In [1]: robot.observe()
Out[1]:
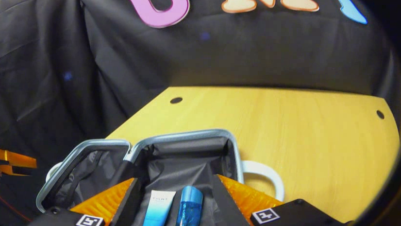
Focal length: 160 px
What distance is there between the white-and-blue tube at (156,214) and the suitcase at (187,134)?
Approx. 20.0 centimetres

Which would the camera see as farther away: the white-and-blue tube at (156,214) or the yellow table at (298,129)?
The yellow table

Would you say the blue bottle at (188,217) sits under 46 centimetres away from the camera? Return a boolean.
True

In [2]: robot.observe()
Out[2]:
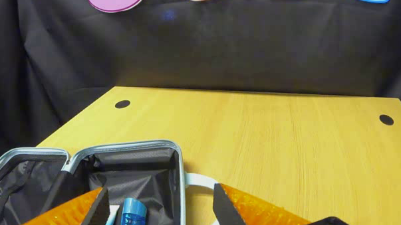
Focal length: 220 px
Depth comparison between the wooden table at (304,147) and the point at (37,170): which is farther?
The wooden table at (304,147)

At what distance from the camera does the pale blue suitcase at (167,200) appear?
Approx. 34.7 centimetres

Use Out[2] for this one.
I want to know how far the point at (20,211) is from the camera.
Approx. 23.3 centimetres

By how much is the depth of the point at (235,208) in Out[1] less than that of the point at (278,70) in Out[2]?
55.5 centimetres

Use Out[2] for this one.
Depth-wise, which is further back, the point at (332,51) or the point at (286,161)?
The point at (332,51)

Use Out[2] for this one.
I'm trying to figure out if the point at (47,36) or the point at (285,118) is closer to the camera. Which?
The point at (285,118)

